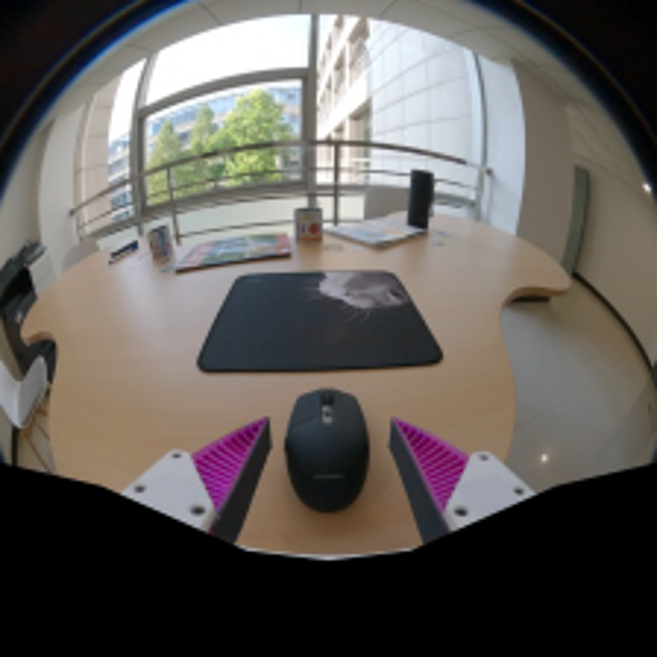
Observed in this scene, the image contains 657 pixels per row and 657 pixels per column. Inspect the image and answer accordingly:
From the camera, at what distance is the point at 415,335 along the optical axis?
32.1 centimetres

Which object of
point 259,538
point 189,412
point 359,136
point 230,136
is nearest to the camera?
point 259,538

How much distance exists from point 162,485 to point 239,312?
314 mm

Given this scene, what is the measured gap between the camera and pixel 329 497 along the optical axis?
145mm

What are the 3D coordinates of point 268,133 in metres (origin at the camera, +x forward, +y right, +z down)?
(1.489, -0.461, -1.476)

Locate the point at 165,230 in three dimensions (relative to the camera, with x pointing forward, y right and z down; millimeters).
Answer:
(579, -462, -276)

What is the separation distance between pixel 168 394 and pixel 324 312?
232 millimetres

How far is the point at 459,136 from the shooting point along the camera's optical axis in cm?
166.9

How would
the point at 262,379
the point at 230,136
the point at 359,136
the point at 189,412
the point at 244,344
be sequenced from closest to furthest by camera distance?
the point at 189,412 < the point at 262,379 < the point at 244,344 < the point at 230,136 < the point at 359,136

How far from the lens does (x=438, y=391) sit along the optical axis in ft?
0.815

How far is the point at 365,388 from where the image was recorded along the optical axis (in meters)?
0.255

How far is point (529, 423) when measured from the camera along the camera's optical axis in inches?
35.98

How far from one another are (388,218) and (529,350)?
1.365 m

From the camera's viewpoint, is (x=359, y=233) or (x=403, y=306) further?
(x=359, y=233)

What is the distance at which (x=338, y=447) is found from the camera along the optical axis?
16.3cm

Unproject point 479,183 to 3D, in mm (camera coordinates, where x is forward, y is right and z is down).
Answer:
(1709, 1339, -1283)

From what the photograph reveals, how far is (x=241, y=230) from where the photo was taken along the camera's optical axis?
1854 mm

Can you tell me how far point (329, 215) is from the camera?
1886 millimetres

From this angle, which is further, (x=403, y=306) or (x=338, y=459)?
(x=403, y=306)

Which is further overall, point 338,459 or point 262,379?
point 262,379

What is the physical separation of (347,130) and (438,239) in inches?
65.14

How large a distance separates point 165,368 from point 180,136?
2186mm

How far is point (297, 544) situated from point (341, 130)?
2341 mm
